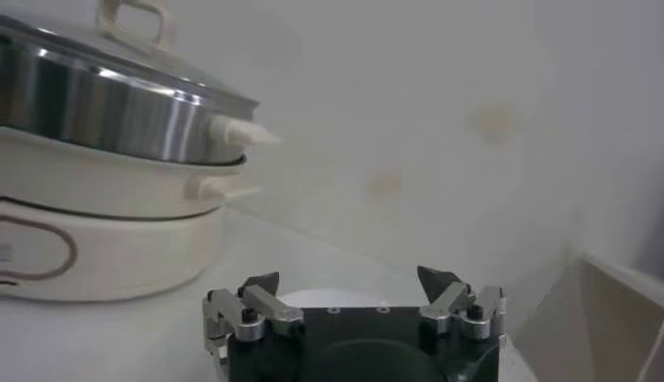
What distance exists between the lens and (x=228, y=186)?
0.349 metres

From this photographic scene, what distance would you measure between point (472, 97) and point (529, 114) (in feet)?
0.352

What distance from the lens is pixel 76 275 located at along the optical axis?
0.297 meters

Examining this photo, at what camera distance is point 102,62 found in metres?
0.252

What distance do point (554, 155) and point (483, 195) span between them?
0.469ft

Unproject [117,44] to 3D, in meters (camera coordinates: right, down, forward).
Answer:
(-0.194, -0.137, 0.302)

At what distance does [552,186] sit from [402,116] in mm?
309

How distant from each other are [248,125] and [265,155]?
1.094 feet

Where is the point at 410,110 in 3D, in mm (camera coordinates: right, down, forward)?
(139, -160, 629)

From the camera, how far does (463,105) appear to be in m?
0.619

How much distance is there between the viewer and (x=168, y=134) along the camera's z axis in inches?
11.59

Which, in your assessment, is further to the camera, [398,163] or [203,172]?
[398,163]

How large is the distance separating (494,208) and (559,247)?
0.490 ft

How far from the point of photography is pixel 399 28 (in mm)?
607

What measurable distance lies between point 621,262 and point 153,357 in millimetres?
789

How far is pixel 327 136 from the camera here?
653 mm

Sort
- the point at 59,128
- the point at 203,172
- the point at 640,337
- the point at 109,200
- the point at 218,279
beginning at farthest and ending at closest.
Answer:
1. the point at 640,337
2. the point at 218,279
3. the point at 203,172
4. the point at 109,200
5. the point at 59,128

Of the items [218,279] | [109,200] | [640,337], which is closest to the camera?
[109,200]

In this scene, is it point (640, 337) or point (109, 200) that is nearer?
point (109, 200)

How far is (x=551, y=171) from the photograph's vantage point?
626 millimetres

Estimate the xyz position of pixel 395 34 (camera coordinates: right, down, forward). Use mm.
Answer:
(110, -291, 610)

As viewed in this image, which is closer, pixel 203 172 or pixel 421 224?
pixel 203 172

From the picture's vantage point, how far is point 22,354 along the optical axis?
252 millimetres
